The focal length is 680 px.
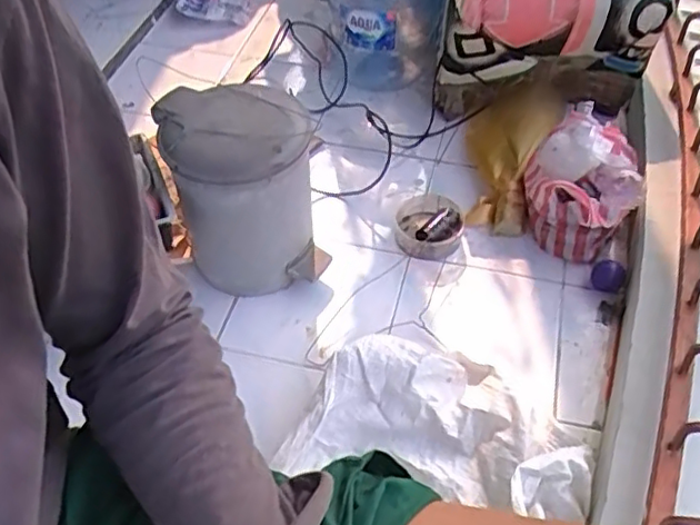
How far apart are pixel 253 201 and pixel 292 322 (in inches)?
9.37

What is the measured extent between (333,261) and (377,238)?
0.371 feet

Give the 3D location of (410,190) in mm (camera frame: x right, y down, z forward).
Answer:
(140, -166, 1563)

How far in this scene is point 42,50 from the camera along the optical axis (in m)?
0.263

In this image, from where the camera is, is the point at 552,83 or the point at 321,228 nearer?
the point at 321,228

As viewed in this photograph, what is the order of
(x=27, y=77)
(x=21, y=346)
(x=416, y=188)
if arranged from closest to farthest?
(x=27, y=77) < (x=21, y=346) < (x=416, y=188)

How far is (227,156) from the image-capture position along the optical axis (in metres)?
1.111

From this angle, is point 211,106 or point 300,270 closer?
point 211,106

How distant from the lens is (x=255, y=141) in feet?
3.617

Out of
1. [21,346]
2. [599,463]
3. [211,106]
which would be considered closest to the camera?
[21,346]

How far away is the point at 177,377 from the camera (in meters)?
0.391

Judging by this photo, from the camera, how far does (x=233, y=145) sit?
111.0 centimetres

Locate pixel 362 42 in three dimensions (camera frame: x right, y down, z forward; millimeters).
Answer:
(31, -526, 1617)

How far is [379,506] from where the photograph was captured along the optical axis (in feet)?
1.281

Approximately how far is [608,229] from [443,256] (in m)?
0.310

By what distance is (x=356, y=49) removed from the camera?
1658 millimetres

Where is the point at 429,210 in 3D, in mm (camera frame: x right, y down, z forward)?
(171, -112, 1457)

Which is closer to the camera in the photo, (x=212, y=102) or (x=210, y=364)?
(x=210, y=364)

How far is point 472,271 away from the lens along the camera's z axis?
1333 millimetres

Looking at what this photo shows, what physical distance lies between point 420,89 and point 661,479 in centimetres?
115.7

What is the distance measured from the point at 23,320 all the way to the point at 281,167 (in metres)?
0.803

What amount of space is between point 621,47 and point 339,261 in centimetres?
77.4

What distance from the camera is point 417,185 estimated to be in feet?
5.295
